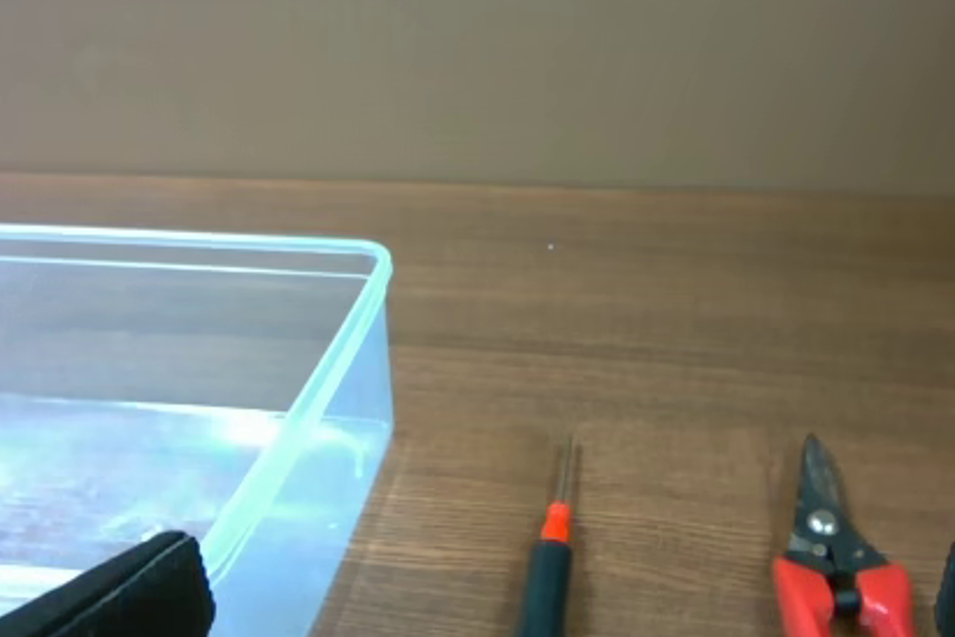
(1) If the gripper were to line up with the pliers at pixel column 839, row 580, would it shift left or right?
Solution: right
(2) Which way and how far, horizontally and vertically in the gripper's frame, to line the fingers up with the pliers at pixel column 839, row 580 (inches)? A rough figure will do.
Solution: 4 inches right, 6 inches down
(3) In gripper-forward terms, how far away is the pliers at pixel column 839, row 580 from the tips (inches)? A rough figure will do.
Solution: approx. 6 inches
